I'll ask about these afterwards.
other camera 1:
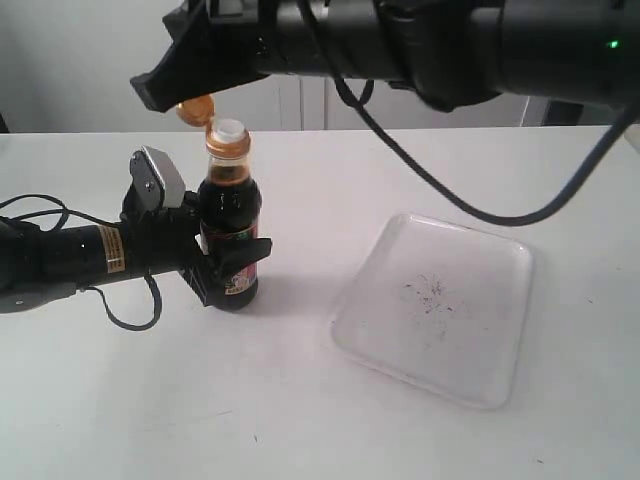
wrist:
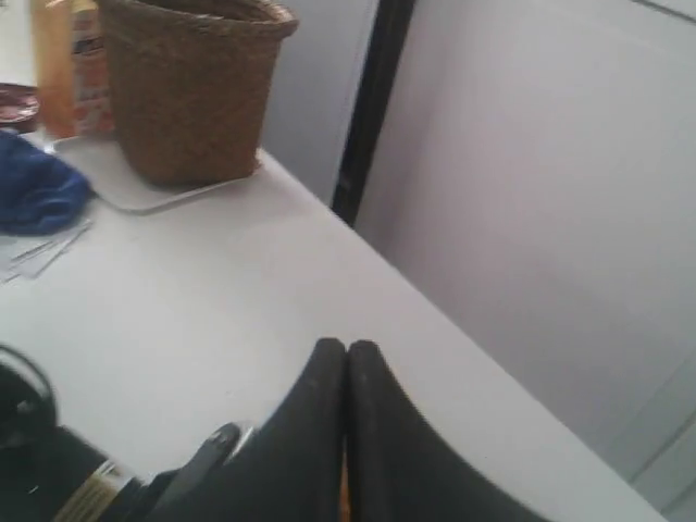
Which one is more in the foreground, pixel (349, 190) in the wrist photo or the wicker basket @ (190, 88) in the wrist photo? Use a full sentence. Of the two, pixel (349, 190) in the wrist photo and the wicker basket @ (190, 88) in the wrist photo, the one nearest the camera is the wicker basket @ (190, 88) in the wrist photo.
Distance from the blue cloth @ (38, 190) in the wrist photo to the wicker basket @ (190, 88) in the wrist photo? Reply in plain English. Straight-line distance, the wicker basket @ (190, 88) in the wrist photo to the blue cloth @ (38, 190) in the wrist photo: 20.1cm.
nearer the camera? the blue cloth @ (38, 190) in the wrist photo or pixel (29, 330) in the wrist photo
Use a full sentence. In the depth comparison of the blue cloth @ (38, 190) in the wrist photo and pixel (29, 330) in the wrist photo, the closer one is pixel (29, 330) in the wrist photo.
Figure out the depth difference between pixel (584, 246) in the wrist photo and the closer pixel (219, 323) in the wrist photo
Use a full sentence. The front-to-back separation from pixel (219, 323) in the wrist photo back to pixel (584, 246) in the wrist photo is 40.8cm.
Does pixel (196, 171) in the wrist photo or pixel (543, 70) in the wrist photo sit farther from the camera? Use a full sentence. Of the two, pixel (196, 171) in the wrist photo and pixel (543, 70) in the wrist photo, the farther is pixel (543, 70) in the wrist photo.
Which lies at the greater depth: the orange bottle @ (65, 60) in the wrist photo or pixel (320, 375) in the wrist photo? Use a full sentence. Of the orange bottle @ (65, 60) in the wrist photo and pixel (320, 375) in the wrist photo, the one with the larger depth is the orange bottle @ (65, 60) in the wrist photo.
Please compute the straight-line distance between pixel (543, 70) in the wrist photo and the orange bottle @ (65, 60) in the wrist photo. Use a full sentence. Going straight from pixel (543, 70) in the wrist photo to the orange bottle @ (65, 60) in the wrist photo covers 75.7cm.
